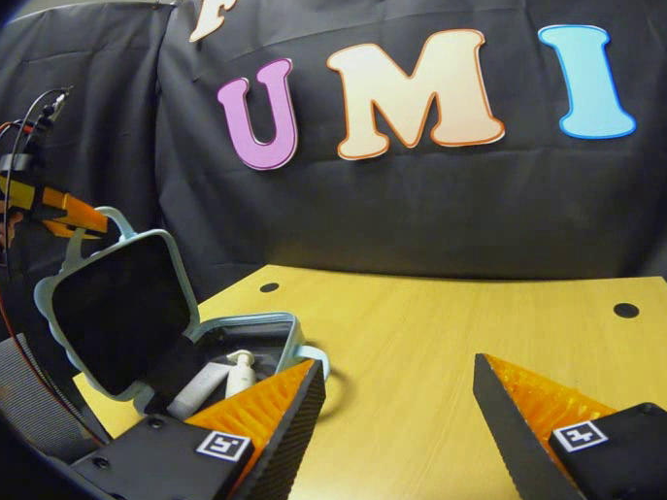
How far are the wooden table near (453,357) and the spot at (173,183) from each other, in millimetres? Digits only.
1114
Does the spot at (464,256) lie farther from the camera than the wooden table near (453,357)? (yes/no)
yes
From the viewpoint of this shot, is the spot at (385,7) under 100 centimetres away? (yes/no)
yes
